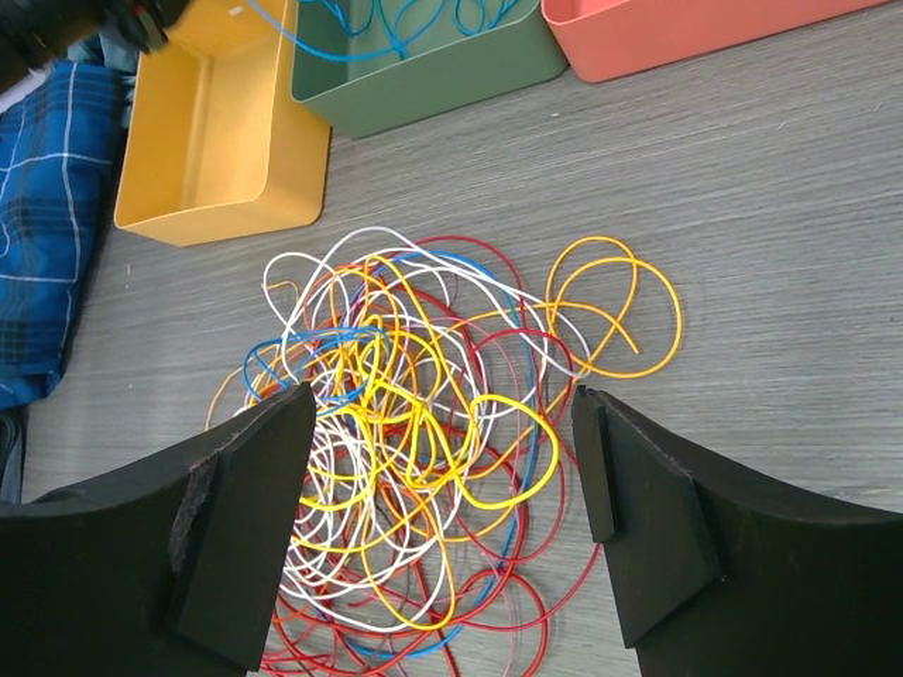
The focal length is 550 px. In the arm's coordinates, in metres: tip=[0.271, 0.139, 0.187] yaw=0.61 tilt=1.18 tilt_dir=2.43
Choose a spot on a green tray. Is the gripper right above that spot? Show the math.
Green tray: at (368, 98)
Spot straight below the gripper: (610, 437)
Offset right in the image ≈ -0.129 m
Offset up in the image ≈ 0.220 m
Image right, in the arm's axes = (cos(yaw), sin(yaw)) = (cos(0.61), sin(0.61)) = (0.820, 0.573)
Image up, in the arm's axes = (-sin(yaw), cos(yaw)) = (-0.573, 0.820)
Move = offset right · image right + offset up · image up = -0.129 · (0.820, 0.573) + 0.220 · (-0.573, 0.820) = (-0.232, 0.106) m
Target = tip + move = (0.271, 0.139) + (-0.232, 0.106) = (0.039, 0.245) m
Distance to move = √((-0.232)² + 0.106²) = 0.255 m
Lined up (within 0.02 m)? 0.255 ≥ 0.02, so no
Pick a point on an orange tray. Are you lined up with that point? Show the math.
Orange tray: at (610, 38)
Spot straight below the gripper: (610, 437)
Offset right in the image ≈ 0.025 m
Offset up in the image ≈ 0.203 m
Image right, in the arm's axes = (cos(yaw), sin(yaw)) = (cos(0.61), sin(0.61)) = (0.820, 0.573)
Image up, in the arm's axes = (-sin(yaw), cos(yaw)) = (-0.573, 0.820)
Move = offset right · image right + offset up · image up = 0.025 · (0.820, 0.573) + 0.203 · (-0.573, 0.820) = (-0.096, 0.181) m
Target = tip + move = (0.271, 0.139) + (-0.096, 0.181) = (0.175, 0.320) m
Distance to move = √((-0.096)² + 0.181²) = 0.205 m
Lined up (within 0.02 m)? 0.205 ≥ 0.02, so no
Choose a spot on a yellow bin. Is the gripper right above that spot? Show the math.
Yellow bin: at (223, 154)
Spot straight below the gripper: (610, 437)
Offset right in the image ≈ -0.325 m
Offset up in the image ≈ 0.258 m
Image right, in the arm's axes = (cos(yaw), sin(yaw)) = (cos(0.61), sin(0.61)) = (0.820, 0.573)
Image up, in the arm's axes = (-sin(yaw), cos(yaw)) = (-0.573, 0.820)
Move = offset right · image right + offset up · image up = -0.325 · (0.820, 0.573) + 0.258 · (-0.573, 0.820) = (-0.414, 0.025) m
Target = tip + move = (0.271, 0.139) + (-0.414, 0.025) = (-0.143, 0.164) m
Distance to move = √((-0.414)² + 0.025²) = 0.415 m
Lined up (within 0.02 m)? 0.415 ≥ 0.02, so no
